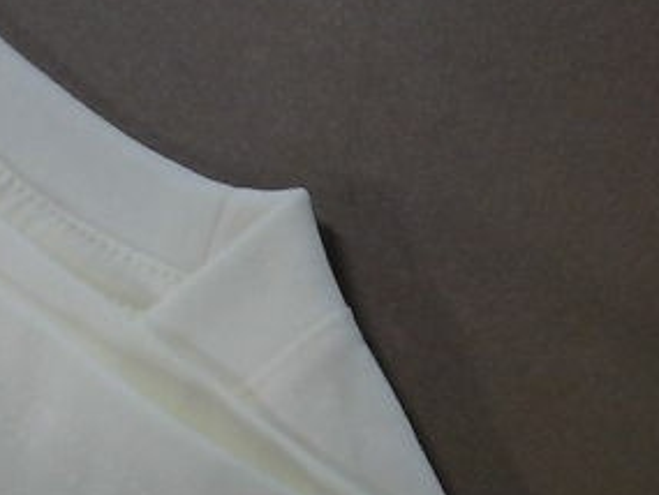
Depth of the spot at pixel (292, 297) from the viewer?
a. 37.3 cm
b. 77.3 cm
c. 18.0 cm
c
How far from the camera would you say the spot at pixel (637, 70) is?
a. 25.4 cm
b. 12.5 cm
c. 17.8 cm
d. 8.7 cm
c
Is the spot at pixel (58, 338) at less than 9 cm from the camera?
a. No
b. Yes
a
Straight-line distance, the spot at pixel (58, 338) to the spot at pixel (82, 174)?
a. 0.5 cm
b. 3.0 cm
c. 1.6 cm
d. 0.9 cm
b
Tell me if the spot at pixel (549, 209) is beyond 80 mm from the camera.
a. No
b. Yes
b
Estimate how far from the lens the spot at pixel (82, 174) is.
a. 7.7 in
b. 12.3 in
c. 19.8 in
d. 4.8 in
a
